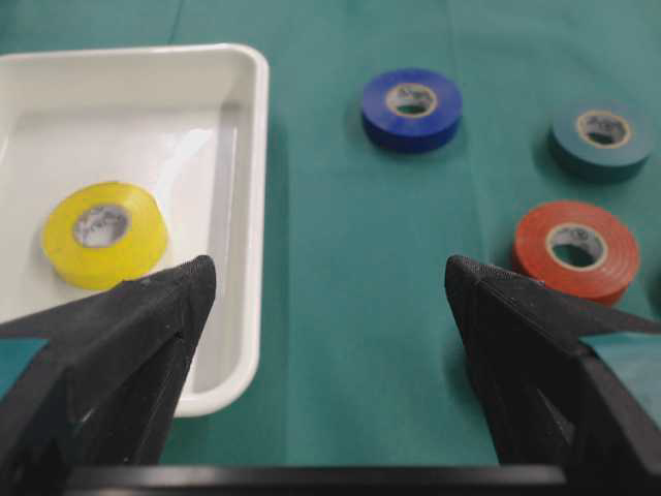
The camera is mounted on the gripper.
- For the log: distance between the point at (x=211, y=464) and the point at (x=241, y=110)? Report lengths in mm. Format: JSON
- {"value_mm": 271}
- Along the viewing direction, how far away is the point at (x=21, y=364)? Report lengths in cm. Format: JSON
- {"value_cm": 9}
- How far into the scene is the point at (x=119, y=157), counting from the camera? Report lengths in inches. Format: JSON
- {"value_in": 19}
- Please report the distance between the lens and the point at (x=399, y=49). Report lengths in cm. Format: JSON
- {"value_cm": 55}
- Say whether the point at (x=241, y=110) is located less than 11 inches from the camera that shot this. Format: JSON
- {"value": false}
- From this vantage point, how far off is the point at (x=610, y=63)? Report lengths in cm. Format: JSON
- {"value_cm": 53}
